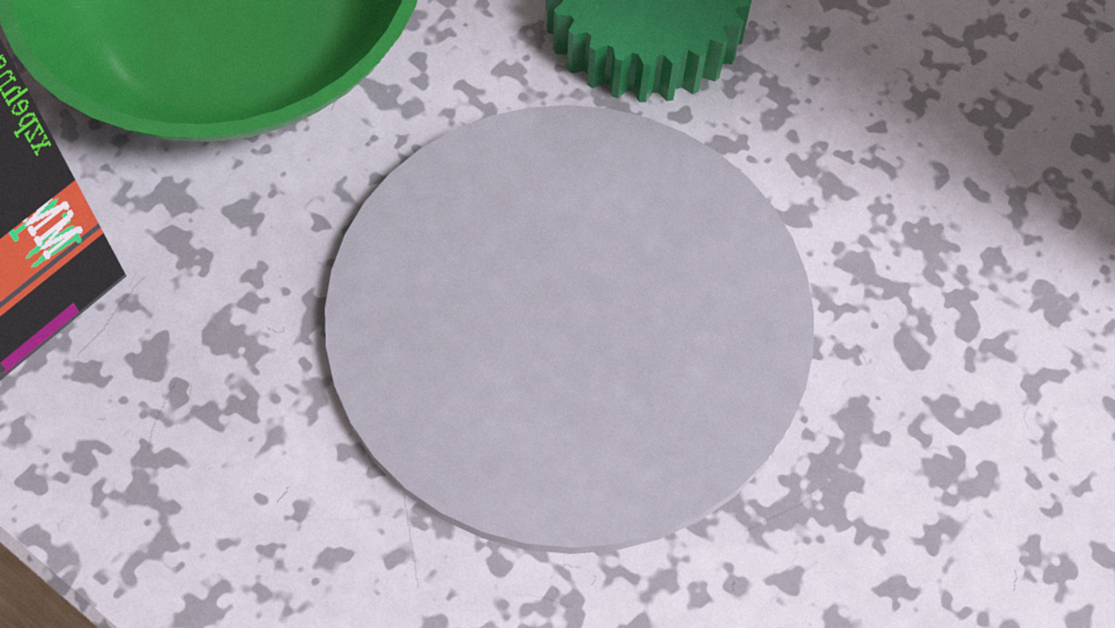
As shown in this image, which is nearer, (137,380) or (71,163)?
(137,380)

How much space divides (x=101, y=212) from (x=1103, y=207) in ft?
0.664

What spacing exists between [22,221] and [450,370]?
0.261 feet

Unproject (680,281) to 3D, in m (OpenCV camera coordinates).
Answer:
(0.024, -0.006, 0.279)

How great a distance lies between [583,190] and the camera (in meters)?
0.288

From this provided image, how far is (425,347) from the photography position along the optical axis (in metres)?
0.272

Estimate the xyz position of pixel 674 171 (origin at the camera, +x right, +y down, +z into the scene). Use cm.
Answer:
(2.3, -2.9, 29.0)

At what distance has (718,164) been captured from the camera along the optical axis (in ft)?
0.956

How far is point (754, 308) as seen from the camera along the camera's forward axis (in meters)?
0.277

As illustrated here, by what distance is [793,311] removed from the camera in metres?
0.277

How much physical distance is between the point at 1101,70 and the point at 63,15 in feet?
0.715

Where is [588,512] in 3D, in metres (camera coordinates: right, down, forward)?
(0.005, 0.036, 0.259)

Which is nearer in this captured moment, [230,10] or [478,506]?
[478,506]

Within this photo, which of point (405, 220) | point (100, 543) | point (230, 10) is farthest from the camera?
point (230, 10)

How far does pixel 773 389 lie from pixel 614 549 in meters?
0.043

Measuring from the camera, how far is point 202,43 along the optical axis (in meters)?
0.301

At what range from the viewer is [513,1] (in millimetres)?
313

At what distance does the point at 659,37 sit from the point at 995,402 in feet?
0.321

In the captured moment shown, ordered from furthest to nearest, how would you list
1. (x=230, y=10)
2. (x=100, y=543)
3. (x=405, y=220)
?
(x=230, y=10) > (x=405, y=220) > (x=100, y=543)

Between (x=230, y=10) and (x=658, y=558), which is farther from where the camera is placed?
(x=230, y=10)

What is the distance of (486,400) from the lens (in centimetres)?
26.8

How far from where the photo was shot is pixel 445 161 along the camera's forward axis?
0.951ft
